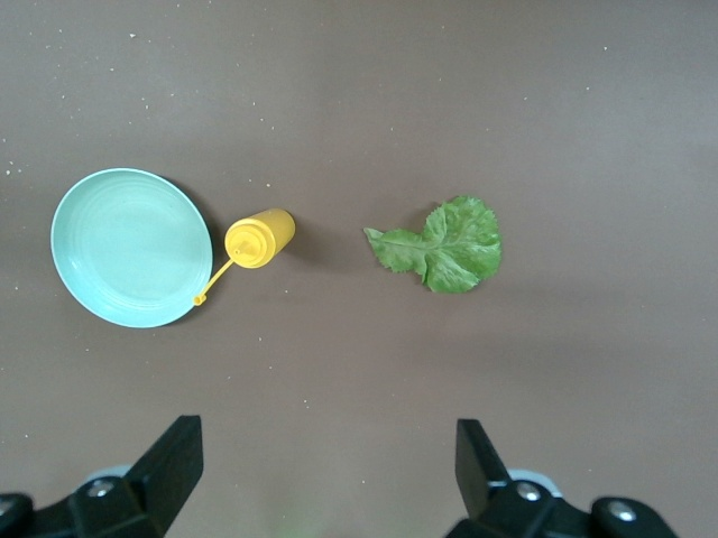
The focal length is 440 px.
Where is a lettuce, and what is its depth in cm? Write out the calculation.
Pixel: (441, 246)
Opposite edges: (390, 269), (498, 231)
Size in pixels = sqrt((498 - 390)^2 + (269 - 231)^2) = 114 px
True size ≈ 14.1 cm
Distance from the camera = focal length * true size / size in pixels = 440 * 14.1 / 114 = 54.4 cm
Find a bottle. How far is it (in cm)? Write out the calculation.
Pixel: (257, 241)
Opposite edges: (226, 232), (248, 268)
Size in pixels = sqrt((248 - 226)^2 + (268 - 232)^2) = 42 px
True size ≈ 3.8 cm
Distance from the camera = focal length * true size / size in pixels = 440 * 3.8 / 42 = 39.8 cm
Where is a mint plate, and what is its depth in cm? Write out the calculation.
Pixel: (130, 248)
Opposite edges: (58, 204), (201, 289)
Size in pixels = sqrt((201 - 58)^2 + (289 - 204)^2) = 166 px
True size ≈ 19.4 cm
Distance from the camera = focal length * true size / size in pixels = 440 * 19.4 / 166 = 51.4 cm
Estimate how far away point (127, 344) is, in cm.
58.2
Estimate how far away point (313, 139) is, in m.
0.518
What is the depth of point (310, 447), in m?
0.613
